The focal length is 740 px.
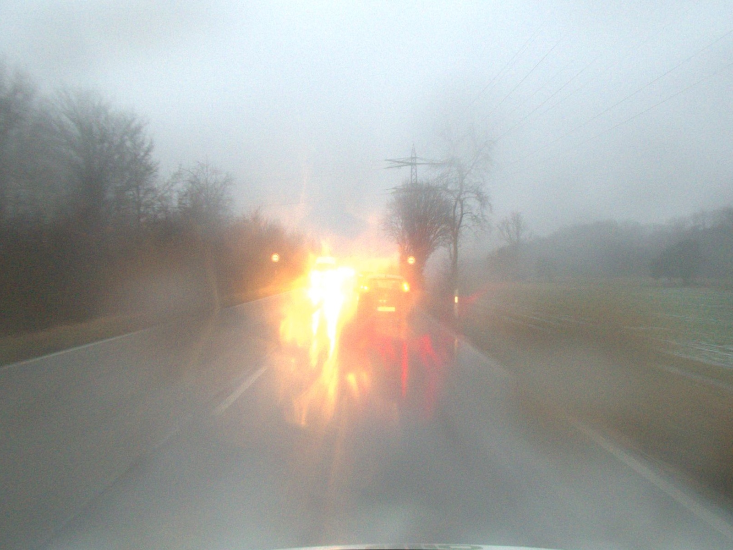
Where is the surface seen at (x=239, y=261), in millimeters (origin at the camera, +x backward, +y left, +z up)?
(-57188, 9723, 1034)

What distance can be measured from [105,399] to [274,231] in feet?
160

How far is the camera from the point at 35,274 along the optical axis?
22009mm

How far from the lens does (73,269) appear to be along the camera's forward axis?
83.6ft

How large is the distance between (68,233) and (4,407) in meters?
18.1

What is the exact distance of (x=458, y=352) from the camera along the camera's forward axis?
80.0 feet

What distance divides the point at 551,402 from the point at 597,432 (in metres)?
1.55

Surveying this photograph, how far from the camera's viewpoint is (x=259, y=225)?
188 feet

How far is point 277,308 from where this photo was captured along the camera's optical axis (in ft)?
188

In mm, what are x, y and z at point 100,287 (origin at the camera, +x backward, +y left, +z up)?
(-28413, 10129, -442)

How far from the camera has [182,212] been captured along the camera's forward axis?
1727 inches

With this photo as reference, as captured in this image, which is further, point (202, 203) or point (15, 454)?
point (202, 203)

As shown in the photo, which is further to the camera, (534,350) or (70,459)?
(534,350)

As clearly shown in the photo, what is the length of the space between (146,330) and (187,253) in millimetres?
26665

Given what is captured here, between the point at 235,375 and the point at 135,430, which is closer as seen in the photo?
the point at 135,430

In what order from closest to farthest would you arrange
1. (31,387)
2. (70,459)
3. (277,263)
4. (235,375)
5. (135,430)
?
(70,459), (135,430), (31,387), (235,375), (277,263)

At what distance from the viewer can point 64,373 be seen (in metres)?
11.0

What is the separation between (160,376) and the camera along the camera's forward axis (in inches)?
432

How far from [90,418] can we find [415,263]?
50002 millimetres

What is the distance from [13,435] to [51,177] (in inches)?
780

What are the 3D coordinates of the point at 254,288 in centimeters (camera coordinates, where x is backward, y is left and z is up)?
(-5719, 866, -99)

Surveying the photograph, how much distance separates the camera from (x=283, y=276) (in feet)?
188

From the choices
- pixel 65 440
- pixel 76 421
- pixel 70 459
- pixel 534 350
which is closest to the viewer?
pixel 70 459
